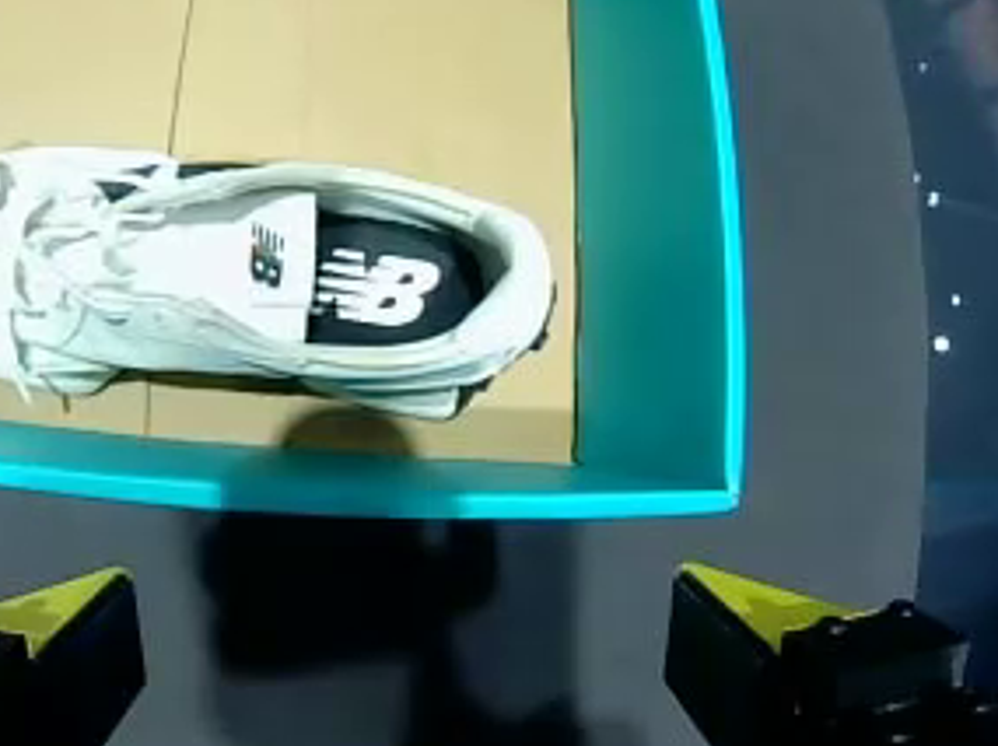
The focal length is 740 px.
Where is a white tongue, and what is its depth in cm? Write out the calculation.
Location: (243, 253)
Edges: (134, 267), (313, 267)
Apparent span = 313 − 134 = 179 px
Real span ≈ 6.4 cm
Distance from the camera = focal length × real span ÷ apparent span = 740 × 6.4 ÷ 179 = 26.5 cm
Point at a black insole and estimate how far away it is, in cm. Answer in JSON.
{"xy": [393, 281], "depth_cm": 30.5}
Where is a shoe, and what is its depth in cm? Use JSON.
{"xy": [64, 271], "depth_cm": 24.5}
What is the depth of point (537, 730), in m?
0.349
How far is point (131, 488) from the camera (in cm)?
20.1
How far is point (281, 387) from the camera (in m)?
0.345
